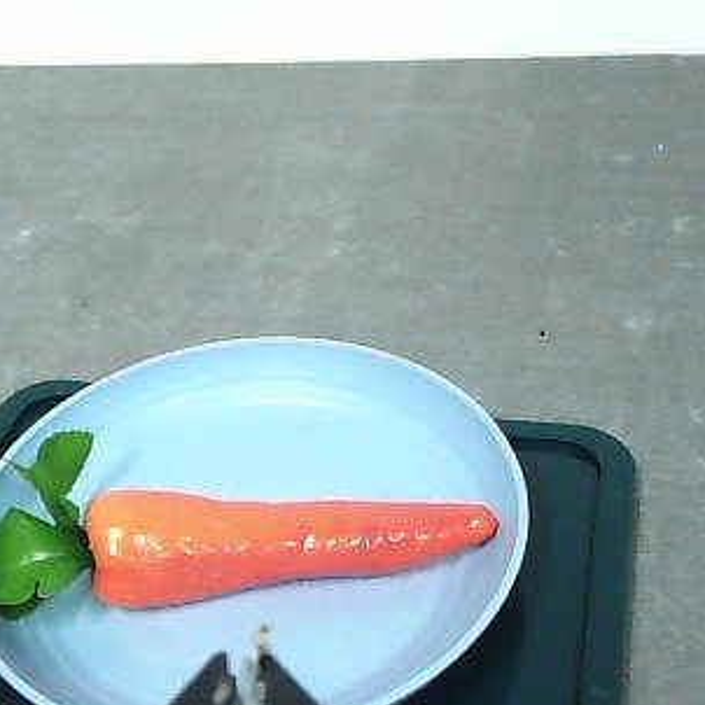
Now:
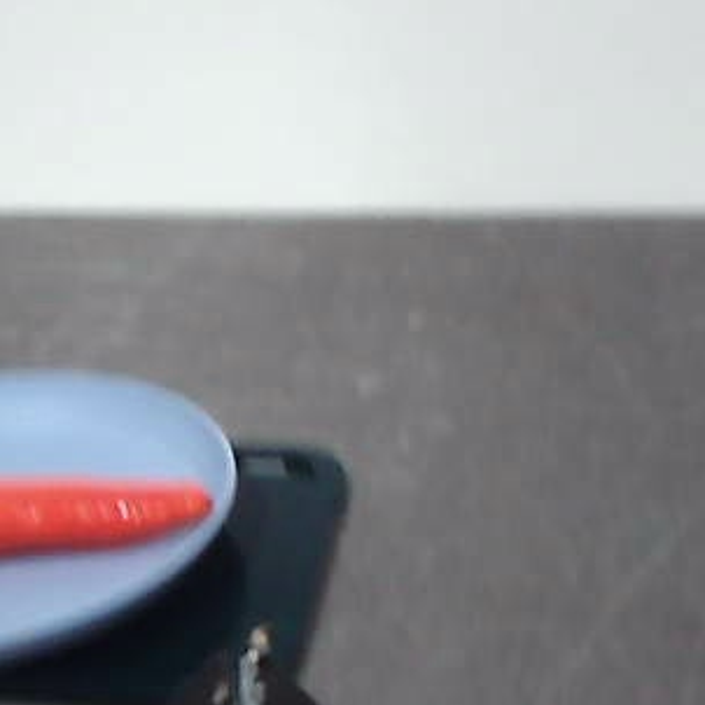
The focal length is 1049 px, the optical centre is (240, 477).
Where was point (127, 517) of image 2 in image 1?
[408, 542]
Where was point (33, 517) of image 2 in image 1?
[309, 544]
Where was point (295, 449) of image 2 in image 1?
[575, 435]
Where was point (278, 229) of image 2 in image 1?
[496, 86]
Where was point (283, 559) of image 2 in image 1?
[580, 587]
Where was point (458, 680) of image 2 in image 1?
out of view
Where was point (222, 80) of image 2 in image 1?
out of view
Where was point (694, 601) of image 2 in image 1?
out of view
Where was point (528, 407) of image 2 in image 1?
out of view
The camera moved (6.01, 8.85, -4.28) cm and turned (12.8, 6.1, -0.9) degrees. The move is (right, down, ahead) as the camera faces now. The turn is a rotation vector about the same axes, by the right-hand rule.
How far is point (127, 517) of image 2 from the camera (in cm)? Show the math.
In image 1: (408, 542)
Lens distortion: small
With the camera's turn undone = (408, 542) rotated by (-12.8, -6.1, 0.9) degrees = (296, 785)
Parallax in y = 785 - 517 = 268 px
Pixels from centre = 785 - 477 = 308 px
Depth = (focal length * move down - pixels from centre * move ahead) / parallax = (1049 * 8.85 - 308 * (-4.28)) / 268 = (9283.65 - (-1318.24)) / 268 = 10601.89 / 268 = 39.6 cm
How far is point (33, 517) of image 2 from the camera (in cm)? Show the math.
In image 1: (309, 544)
Lens distortion: small
With the camera's turn undone = (309, 544) rotated by (-12.8, -6.1, 0.9) degrees = (194, 787)
Parallax in y = 787 - 517 = 270 px
Pixels from centre = 787 - 477 = 310 px
Depth = (focal length * move down - pixels from centre * move ahead) / parallax = (1049 * 8.85 - 310 * (-4.28)) / 270 = (9283.65 - (-1326.8)) / 270 = 10610.45 / 270 = 39.3 cm
